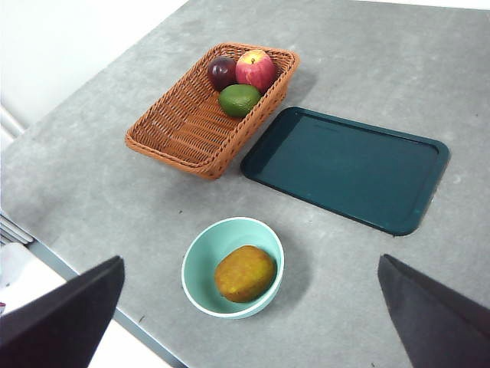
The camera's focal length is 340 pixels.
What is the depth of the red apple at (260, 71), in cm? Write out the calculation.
Physical size ≈ 6.9 cm
Edge pixels: (238, 61), (275, 78)
Apparent size = sqrt((275 - 238)^2 + (78 - 61)^2) = 41 px
Depth = focal length * physical size / apparent size = 340 * 6.9 / 41 = 57.2 cm
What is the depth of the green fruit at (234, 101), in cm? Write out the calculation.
Physical size ≈ 6.2 cm
Edge pixels: (224, 112), (250, 86)
Apparent size = sqrt((250 - 224)^2 + (112 - 86)^2) = 37 px
Depth = focal length * physical size / apparent size = 340 * 6.2 / 37 = 57.0 cm
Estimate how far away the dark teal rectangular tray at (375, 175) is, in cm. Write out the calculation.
Physical size ≈ 26.7 cm
Edge pixels: (266, 131), (432, 194)
Apparent size = sqrt((432 - 266)^2 + (194 - 131)^2) = 178 px
Depth = focal length * physical size / apparent size = 340 * 26.7 / 178 = 51.0 cm
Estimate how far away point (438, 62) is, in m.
0.591
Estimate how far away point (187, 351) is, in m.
0.400
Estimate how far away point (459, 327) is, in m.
0.081
